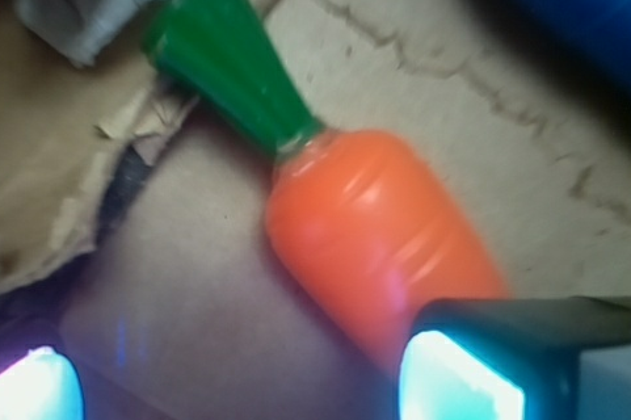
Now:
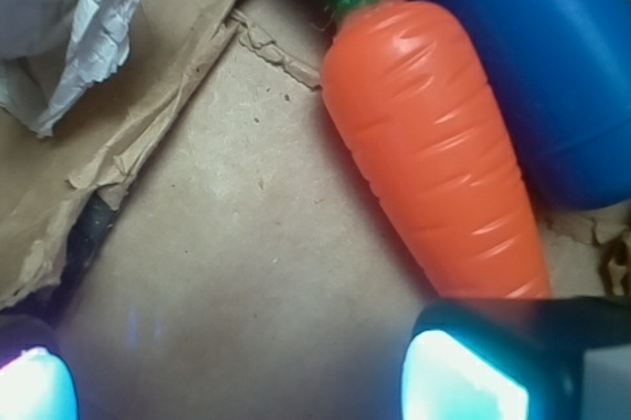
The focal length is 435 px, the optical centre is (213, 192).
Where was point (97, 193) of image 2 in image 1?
[133, 145]
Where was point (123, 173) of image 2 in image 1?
[165, 123]
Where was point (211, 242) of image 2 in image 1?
[255, 208]
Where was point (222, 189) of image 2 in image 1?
hidden
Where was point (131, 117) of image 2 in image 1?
hidden
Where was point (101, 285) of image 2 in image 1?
[126, 249]
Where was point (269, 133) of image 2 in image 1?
[327, 90]
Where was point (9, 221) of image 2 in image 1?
[25, 169]
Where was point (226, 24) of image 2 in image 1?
out of view
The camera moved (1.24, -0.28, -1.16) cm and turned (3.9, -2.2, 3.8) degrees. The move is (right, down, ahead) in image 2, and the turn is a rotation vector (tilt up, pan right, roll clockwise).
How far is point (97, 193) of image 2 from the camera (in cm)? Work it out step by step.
In image 1: (133, 145)
Lens distortion: small
With the camera's turn undone = (133, 145) rotated by (-3.9, 2.2, -3.8) degrees = (149, 180)
Disparity in x = 149 - 97 = 52 px
Pixels from centre = 149 - 213 = -64 px
Depth = (focal length * move right - pixels from centre * move ahead) / disparity = (435 * 1.24 - (-64) * (-1.16)) / 52 = (539.4 - 74.24) / 52 = 465.16 / 52 = 8.9 cm
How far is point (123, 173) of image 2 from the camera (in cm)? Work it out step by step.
In image 1: (165, 123)
Lens distortion: small
With the camera's turn undone = (165, 123) rotated by (-3.9, 2.2, -3.8) degrees = (179, 156)
Disparity in x = 179 - 123 = 56 px
Pixels from centre = 179 - 213 = -34 px
Depth = (focal length * move right - pixels from centre * move ahead) / disparity = (435 * 1.24 - (-34) * (-1.16)) / 56 = (539.4 - 39.44) / 56 = 499.96 / 56 = 8.9 cm
